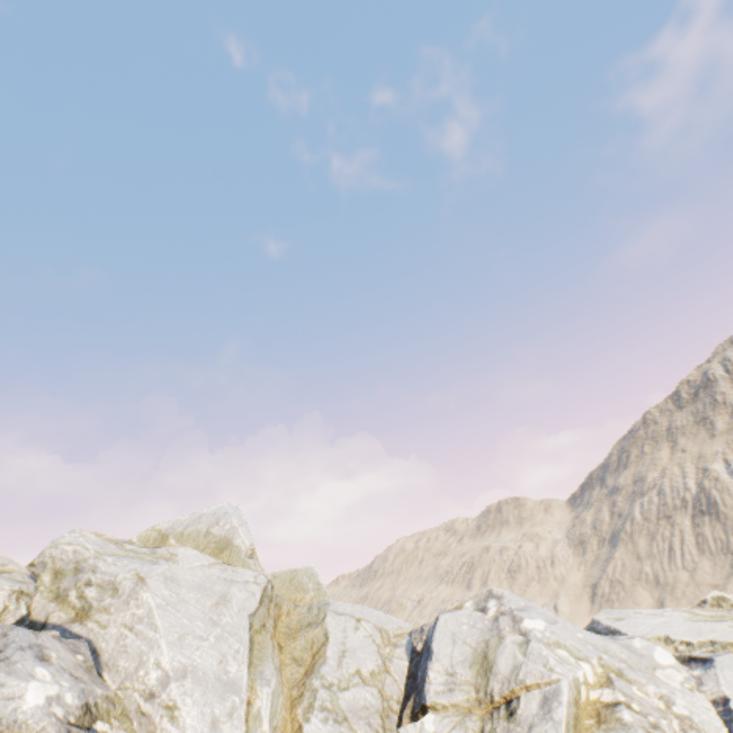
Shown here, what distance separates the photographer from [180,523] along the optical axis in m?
18.0

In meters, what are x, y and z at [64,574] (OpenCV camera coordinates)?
(-9.07, 6.23, 14.18)

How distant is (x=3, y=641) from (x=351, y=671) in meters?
9.10

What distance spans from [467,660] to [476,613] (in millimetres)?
1631

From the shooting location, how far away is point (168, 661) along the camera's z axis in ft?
37.7

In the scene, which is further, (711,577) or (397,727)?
(711,577)

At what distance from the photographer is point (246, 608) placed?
48.1 feet

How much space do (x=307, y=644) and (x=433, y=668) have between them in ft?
13.2

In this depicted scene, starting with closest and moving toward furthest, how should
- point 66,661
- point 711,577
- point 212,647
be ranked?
1. point 66,661
2. point 212,647
3. point 711,577

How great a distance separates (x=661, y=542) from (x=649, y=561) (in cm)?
317

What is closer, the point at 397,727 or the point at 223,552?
the point at 397,727

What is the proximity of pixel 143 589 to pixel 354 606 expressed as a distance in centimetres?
731

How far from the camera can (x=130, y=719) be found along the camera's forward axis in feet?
34.8

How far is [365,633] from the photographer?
16.3m

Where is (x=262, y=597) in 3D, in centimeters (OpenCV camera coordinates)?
(-338, 734, 1551)

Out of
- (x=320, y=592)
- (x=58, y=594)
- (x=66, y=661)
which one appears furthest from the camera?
(x=320, y=592)

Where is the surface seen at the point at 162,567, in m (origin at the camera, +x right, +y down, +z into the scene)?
(-6.14, 6.00, 14.32)

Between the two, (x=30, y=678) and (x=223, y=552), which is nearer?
(x=30, y=678)

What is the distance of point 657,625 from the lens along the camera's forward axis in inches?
954

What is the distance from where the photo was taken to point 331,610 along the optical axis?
54.6 feet

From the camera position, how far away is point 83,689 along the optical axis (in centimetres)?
1065

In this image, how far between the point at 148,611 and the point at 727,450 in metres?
84.3

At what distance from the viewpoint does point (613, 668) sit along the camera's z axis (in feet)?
44.1
